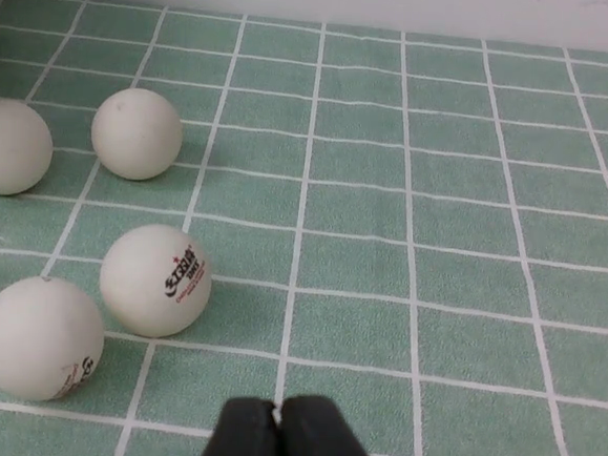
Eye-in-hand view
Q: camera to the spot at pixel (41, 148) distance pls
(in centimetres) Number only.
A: 40.0
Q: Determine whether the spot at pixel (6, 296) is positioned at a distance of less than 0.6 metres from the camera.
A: Yes
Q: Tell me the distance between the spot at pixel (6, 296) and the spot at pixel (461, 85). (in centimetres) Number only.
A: 31.2
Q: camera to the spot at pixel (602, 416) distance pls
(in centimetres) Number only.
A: 34.6
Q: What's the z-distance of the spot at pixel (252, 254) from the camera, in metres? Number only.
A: 0.396
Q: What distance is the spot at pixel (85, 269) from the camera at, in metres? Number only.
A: 0.376
